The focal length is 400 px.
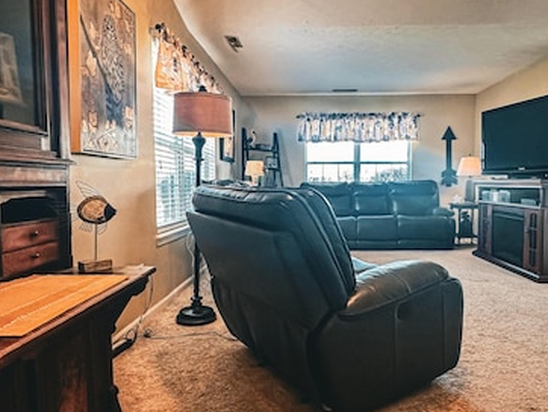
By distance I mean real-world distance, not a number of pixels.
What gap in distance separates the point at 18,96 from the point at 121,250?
1.24m

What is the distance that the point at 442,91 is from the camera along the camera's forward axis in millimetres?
6245

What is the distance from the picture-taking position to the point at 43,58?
4.40ft

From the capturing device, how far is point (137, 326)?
2507mm

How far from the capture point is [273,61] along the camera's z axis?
479 cm

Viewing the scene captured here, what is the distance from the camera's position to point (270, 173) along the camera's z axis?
22.2 feet

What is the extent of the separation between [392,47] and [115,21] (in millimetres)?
2998

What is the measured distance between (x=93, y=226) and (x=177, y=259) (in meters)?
1.44

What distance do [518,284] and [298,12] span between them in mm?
3102

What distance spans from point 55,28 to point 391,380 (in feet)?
5.76

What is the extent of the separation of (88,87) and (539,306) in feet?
10.7

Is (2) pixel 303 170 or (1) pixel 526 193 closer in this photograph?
(1) pixel 526 193

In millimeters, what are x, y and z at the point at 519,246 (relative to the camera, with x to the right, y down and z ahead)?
(2526, 410, 3942)

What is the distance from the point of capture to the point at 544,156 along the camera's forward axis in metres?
3.95

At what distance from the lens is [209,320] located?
2679mm

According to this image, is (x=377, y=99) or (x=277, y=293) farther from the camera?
(x=377, y=99)

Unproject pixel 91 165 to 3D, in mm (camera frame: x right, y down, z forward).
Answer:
(-896, -199, 2075)

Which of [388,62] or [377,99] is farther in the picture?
[377,99]

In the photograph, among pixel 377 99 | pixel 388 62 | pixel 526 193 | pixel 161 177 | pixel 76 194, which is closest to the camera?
pixel 76 194

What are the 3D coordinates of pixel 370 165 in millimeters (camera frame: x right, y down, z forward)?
(1683, -690, 6839)

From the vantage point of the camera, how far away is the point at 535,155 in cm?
408

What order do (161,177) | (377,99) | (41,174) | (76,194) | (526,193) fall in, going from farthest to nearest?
(377,99) → (526,193) → (161,177) → (76,194) → (41,174)

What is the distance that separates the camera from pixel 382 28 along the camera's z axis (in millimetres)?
3710
